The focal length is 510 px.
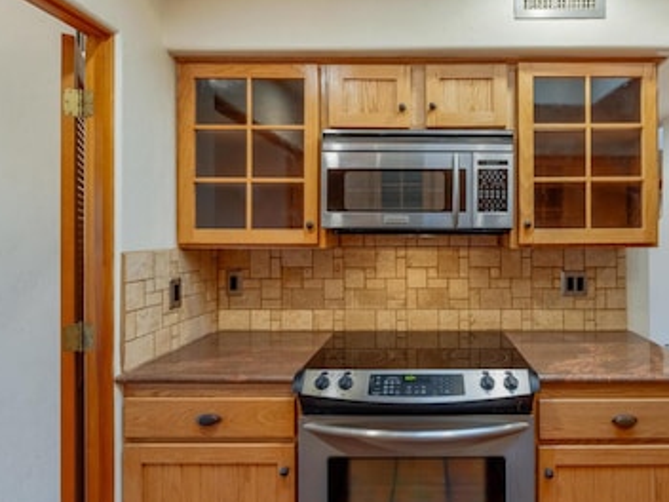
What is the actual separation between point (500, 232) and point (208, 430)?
4.20 feet

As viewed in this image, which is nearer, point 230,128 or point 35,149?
point 230,128

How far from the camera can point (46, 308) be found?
2.58 metres

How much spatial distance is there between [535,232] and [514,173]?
0.25 meters

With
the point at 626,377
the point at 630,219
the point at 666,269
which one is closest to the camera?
the point at 626,377

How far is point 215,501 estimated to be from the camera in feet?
5.75

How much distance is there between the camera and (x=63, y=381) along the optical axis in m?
1.75

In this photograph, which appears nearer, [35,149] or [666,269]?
[35,149]

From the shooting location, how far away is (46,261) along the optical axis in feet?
8.43

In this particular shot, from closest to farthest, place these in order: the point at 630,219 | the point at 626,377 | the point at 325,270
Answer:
the point at 626,377, the point at 630,219, the point at 325,270

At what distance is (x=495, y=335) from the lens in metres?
2.17

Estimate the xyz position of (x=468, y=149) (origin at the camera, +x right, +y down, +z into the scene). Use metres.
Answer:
(0.53, -0.40, 1.91)

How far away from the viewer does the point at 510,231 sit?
6.41ft

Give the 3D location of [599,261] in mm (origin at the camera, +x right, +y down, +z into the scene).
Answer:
(1221, 49, 2189)

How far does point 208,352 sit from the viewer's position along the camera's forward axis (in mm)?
2045

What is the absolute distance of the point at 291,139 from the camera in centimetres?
207

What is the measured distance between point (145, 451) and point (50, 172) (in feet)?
4.70

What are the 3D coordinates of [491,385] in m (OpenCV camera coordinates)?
(0.51, 0.43, 1.59)

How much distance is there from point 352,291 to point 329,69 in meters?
0.97

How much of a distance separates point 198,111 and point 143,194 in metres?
0.44

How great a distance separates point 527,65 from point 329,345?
4.45ft

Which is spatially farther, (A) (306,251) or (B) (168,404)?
(A) (306,251)

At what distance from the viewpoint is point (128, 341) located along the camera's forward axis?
1834 mm
